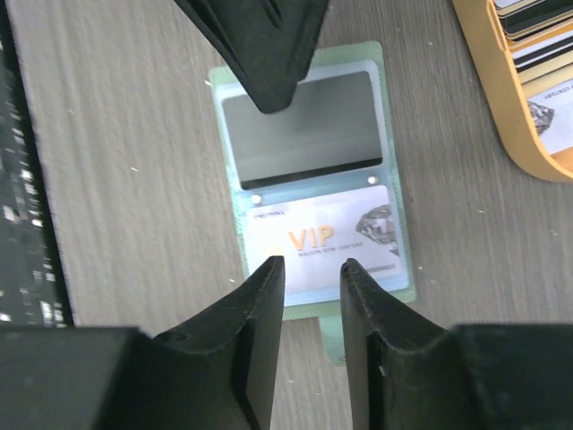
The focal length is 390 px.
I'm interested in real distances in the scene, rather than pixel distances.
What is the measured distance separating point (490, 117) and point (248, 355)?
217 millimetres

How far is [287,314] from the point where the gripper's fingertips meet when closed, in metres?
0.107

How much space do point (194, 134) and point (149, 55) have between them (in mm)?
55

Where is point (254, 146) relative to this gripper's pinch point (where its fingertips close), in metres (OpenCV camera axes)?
(-0.027, -0.059, 0.076)

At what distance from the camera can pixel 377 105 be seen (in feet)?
0.716

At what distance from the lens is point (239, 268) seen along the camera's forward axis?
0.249 meters

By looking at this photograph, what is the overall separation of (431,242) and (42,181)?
24.9 centimetres

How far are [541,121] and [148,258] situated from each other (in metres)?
0.252

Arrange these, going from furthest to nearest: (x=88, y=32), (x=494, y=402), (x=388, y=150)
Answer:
1. (x=88, y=32)
2. (x=388, y=150)
3. (x=494, y=402)

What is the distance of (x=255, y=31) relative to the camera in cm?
13.2

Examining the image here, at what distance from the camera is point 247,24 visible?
0.427 feet

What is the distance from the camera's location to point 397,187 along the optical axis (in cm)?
23.0

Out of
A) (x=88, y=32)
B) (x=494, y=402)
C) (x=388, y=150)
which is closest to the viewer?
(x=494, y=402)

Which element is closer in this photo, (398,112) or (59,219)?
(398,112)

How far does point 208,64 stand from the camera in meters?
0.242

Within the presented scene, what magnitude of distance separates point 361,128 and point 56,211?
0.199 meters

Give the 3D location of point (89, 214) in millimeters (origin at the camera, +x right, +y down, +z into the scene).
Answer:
(-124, 0, 256)

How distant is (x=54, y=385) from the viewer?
32mm

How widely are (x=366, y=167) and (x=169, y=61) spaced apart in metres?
0.137

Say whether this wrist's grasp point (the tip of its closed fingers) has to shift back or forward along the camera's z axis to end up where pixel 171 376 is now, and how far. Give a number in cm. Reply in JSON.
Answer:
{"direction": "back", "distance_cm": 10.2}

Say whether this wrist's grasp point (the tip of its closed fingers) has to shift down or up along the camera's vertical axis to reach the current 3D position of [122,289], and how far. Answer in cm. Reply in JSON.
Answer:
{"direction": "down", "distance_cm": 2.8}

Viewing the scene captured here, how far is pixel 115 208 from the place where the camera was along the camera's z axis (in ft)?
0.834

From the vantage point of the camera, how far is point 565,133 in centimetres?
21.1

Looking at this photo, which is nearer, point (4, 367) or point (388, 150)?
point (4, 367)

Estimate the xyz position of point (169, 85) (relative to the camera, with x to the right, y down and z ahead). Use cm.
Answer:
(-7.1, -8.0, 24.5)

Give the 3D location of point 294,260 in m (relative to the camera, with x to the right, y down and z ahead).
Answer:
(0.005, 0.027, 0.231)
